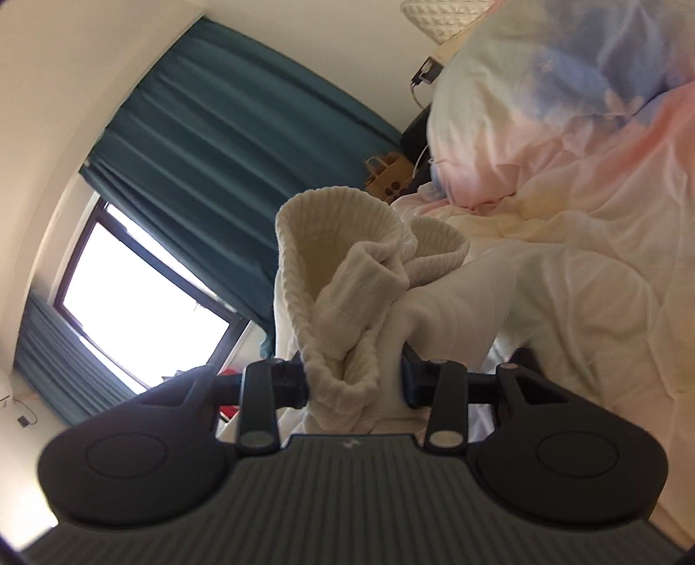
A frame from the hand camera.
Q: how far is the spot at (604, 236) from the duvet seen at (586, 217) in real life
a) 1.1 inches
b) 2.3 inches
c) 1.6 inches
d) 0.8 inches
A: c)
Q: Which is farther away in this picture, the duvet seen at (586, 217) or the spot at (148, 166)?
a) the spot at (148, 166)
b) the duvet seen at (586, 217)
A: a)
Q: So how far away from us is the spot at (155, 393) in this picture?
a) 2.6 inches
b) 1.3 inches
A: a)
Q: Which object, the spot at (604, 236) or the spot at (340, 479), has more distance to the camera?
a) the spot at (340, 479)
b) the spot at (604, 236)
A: b)
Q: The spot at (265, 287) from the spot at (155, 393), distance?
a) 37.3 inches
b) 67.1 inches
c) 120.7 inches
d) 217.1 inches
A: b)
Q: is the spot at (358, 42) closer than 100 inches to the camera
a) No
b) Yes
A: b)
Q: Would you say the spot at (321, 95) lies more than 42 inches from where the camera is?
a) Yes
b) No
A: a)
